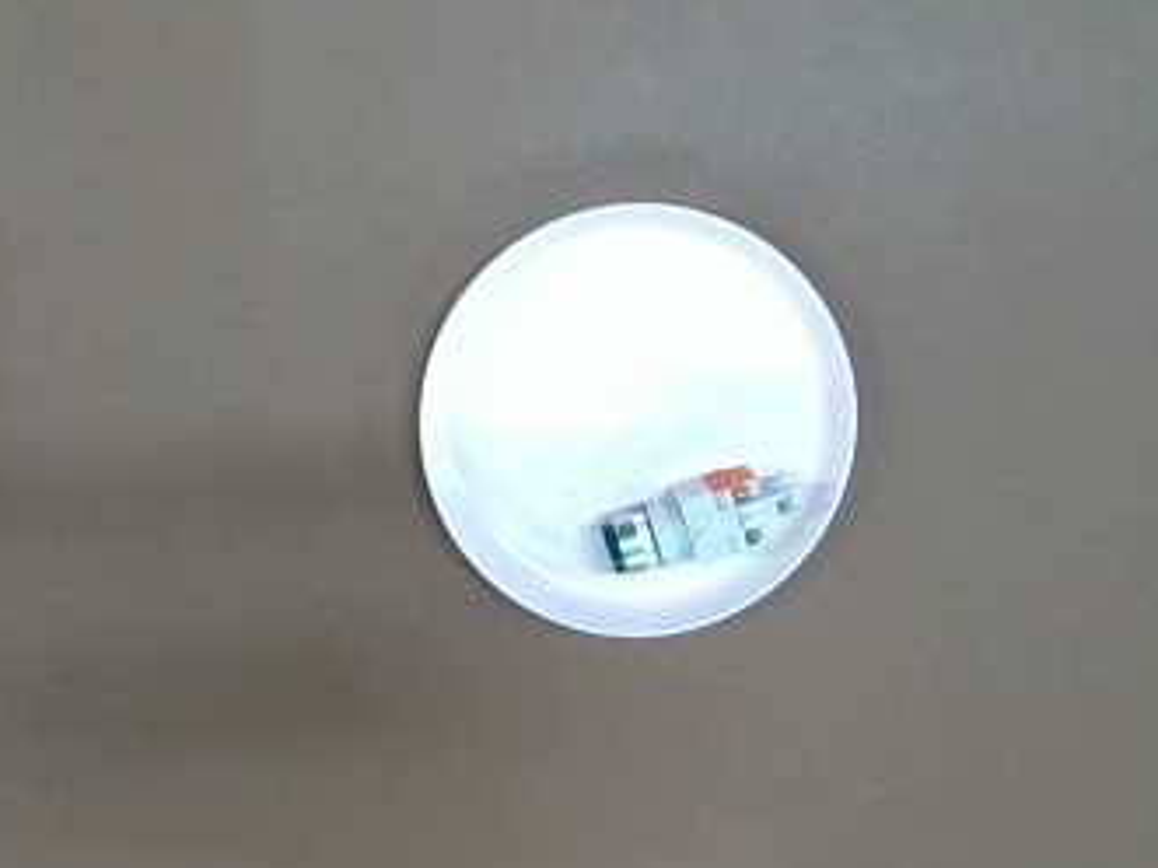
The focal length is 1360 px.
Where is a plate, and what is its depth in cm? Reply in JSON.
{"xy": [641, 348], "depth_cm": 58.4}
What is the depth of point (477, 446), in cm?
59.1
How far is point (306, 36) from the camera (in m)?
0.571
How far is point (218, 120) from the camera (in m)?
0.577
